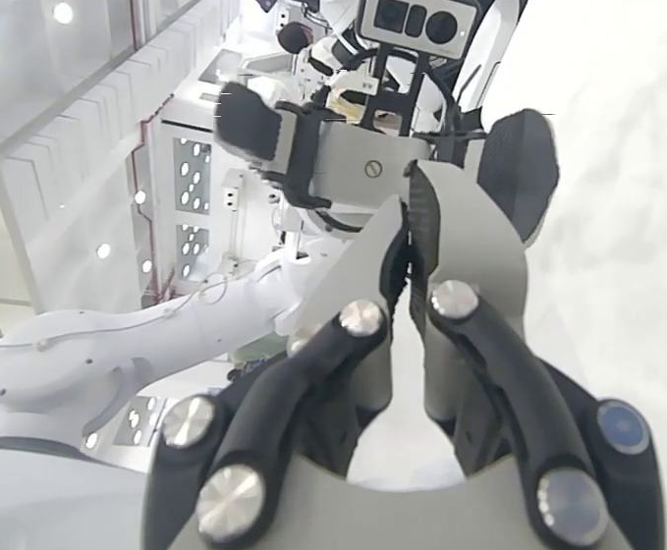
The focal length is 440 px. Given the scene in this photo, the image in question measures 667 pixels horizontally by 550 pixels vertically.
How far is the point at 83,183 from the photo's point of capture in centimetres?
446.8

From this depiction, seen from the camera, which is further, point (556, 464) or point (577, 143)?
point (577, 143)

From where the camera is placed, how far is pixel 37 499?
1.421 ft

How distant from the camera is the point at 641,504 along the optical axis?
6.0cm

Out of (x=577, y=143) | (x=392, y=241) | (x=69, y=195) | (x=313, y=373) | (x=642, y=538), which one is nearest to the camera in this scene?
(x=642, y=538)

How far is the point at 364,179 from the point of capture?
21.7 cm

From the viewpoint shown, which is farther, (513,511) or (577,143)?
(577,143)

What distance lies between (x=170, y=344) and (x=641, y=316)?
0.53 m

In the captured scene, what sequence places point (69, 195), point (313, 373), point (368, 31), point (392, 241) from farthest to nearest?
point (69, 195) → point (368, 31) → point (392, 241) → point (313, 373)

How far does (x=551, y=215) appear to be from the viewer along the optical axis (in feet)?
1.15

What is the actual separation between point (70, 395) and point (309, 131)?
1.448 ft

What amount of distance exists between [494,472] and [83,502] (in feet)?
1.48

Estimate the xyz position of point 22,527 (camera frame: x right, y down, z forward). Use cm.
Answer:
(-21.1, 17.2, 42.0)

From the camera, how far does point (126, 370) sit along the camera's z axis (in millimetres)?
586

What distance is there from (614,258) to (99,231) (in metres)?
5.23

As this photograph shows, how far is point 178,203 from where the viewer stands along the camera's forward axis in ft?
17.27

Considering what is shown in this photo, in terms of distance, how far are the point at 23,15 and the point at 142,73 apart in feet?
3.17

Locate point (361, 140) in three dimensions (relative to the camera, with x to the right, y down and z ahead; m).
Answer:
(0.015, -0.068, 0.213)

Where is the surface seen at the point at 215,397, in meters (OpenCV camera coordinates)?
(-0.018, 0.020, 0.088)

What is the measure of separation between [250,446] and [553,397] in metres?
0.05

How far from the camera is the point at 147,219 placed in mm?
5403

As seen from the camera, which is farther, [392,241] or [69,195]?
[69,195]

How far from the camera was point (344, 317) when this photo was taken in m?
0.09
